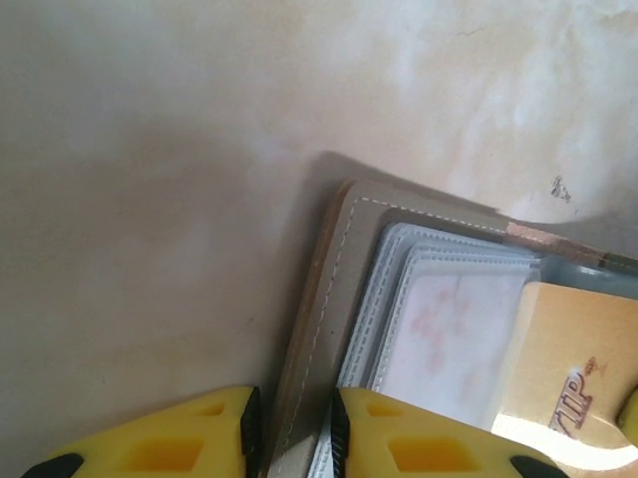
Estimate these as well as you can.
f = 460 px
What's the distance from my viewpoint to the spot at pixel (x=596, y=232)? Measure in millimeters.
155 mm

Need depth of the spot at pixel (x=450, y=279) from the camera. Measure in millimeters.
109 mm

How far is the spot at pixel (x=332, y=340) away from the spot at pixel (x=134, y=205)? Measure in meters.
0.05 m

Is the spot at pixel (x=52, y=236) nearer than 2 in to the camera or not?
no

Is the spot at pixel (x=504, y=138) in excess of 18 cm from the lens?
no

